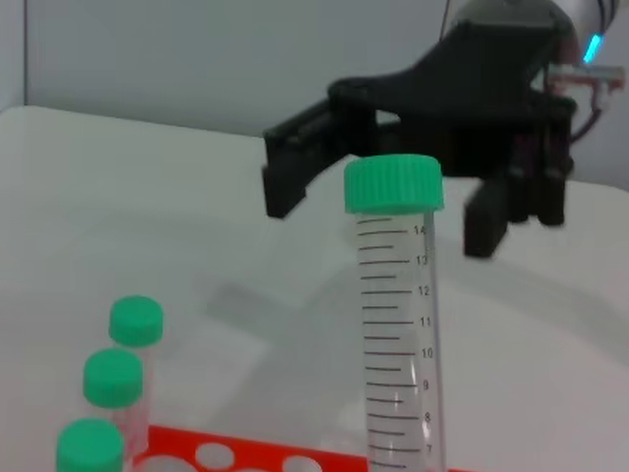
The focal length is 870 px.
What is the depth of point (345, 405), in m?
0.479
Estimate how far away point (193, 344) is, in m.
0.516
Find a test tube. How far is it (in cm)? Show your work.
Location: (90, 444)
Endpoints: (56, 458), (123, 458)
Apparent size = 123 − 56 = 67 px
Physical size ≈ 2.0 cm
Distance = focal length × physical size / apparent size = 870 × 2.0 / 67 = 26.0 cm
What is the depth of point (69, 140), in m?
0.769
